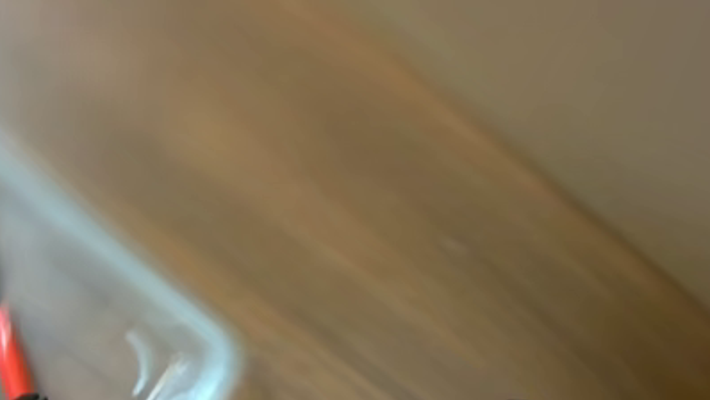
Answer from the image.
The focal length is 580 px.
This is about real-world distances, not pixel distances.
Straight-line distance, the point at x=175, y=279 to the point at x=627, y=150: 13.7 in.
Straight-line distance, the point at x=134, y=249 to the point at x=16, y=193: 3.1 in.
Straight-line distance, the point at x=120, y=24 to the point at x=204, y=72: 2.6 in.
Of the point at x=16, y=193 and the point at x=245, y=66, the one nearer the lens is the point at x=16, y=193.
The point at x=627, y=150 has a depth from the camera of 18.5 in.
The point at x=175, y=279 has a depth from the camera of 14.2 in.
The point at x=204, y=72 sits 16.1 in from the camera.
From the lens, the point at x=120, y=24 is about 15.3 in away.
